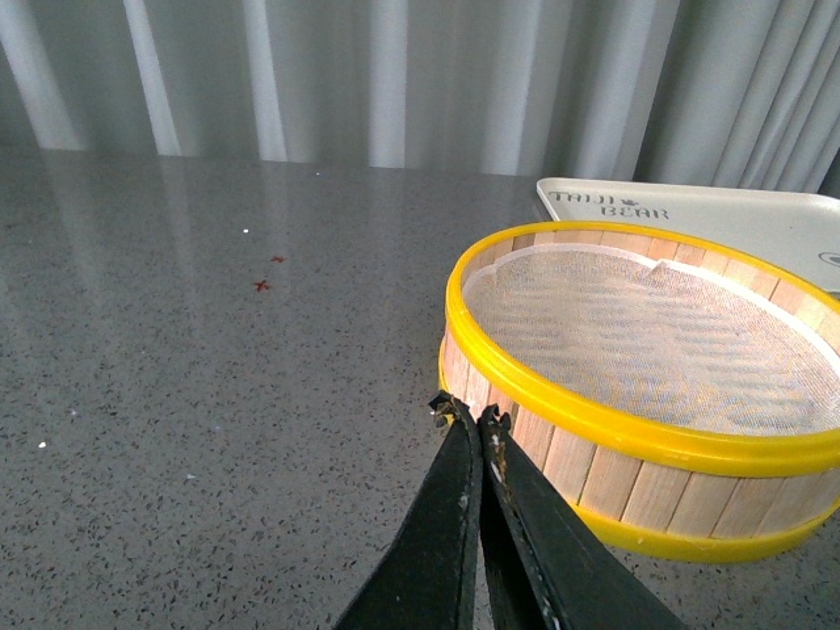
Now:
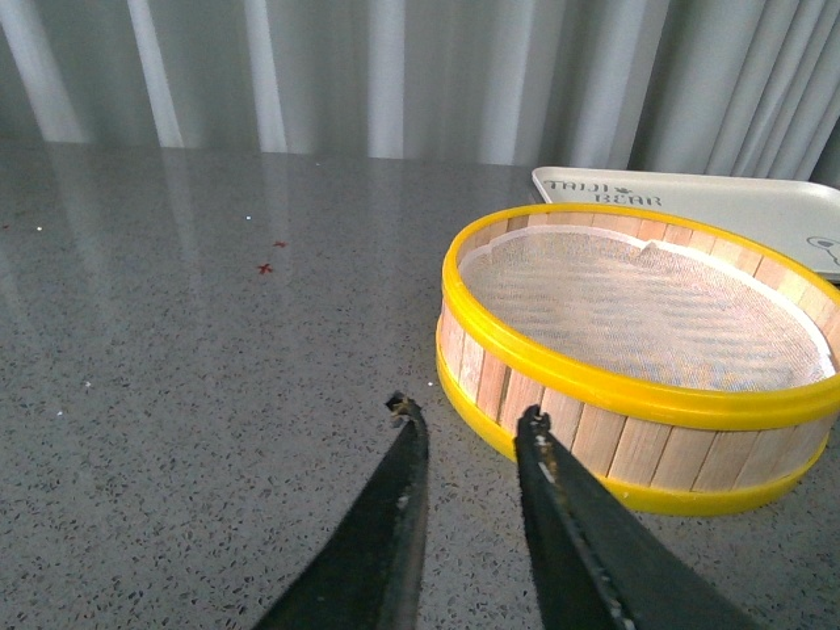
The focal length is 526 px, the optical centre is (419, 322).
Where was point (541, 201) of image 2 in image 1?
[547, 216]
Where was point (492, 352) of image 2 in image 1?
[497, 385]
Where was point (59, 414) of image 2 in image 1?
[42, 445]
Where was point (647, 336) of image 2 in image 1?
[660, 364]
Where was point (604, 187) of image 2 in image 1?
[610, 198]
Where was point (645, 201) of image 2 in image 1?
[651, 214]
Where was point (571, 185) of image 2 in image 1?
[576, 197]
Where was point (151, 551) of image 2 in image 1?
[133, 604]
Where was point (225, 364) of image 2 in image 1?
[217, 390]
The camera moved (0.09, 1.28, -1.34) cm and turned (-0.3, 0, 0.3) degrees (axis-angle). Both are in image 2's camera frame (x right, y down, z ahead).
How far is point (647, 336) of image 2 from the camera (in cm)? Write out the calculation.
In image 1: (660, 364)
Lens distortion: small
Corrected for the turn = (660, 364) rotated by (0.3, 0, -0.3) degrees = (660, 360)
Shift in y = 360 − 336 = 24 px
Pixels from centre = 360 − 322 = 38 px
Depth = (focal length × move down − pixels from centre × move ahead) / shift = (526 × 1.28 − 38 × (-1.34)) / 24 = (673.28 − (-50.92)) / 24 = 724.2 / 24 = 30.2 cm
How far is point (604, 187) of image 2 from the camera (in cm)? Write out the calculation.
In image 1: (610, 198)
Lens distortion: small
Corrected for the turn = (610, 198) rotated by (0.3, 0, -0.3) degrees = (610, 194)
Shift in y = 194 − 187 = 7 px, too small to triangulate
Depth ≈ 64.6 cm
